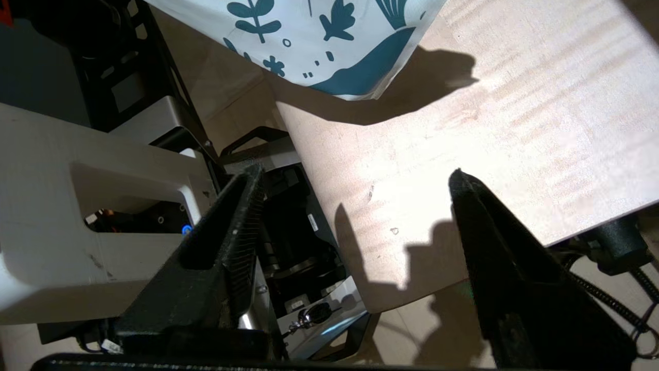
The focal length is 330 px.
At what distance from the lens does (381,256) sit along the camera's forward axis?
0.206 meters

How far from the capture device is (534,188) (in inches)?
7.14

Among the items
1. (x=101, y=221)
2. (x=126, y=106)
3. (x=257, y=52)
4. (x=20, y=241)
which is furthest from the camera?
(x=126, y=106)

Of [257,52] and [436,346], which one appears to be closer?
[257,52]

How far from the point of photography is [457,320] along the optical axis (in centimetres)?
86.0

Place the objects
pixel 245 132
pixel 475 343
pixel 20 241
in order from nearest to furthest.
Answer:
pixel 20 241, pixel 475 343, pixel 245 132

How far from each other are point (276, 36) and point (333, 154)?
0.284 ft

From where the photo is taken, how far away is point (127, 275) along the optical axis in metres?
0.257

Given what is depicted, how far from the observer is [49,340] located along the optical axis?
432 mm

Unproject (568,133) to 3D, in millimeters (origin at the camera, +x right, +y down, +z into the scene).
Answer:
(130, -27, 179)

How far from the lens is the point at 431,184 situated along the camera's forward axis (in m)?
0.200

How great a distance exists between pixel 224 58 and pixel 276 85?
1130mm

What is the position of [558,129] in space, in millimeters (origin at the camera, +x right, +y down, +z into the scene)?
(126, -29, 181)

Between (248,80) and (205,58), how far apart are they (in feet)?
0.782

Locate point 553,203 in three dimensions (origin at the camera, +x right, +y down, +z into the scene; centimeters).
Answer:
(12.0, 1.1, 17.7)

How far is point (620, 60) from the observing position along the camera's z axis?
0.576ft

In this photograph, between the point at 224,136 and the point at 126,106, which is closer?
the point at 126,106

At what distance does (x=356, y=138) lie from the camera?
22.0cm

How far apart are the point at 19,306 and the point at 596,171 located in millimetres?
341

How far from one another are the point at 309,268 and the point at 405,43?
0.714 m

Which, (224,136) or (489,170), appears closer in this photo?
(489,170)

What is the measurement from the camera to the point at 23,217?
20.8 centimetres

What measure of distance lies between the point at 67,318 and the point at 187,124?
28.0 cm
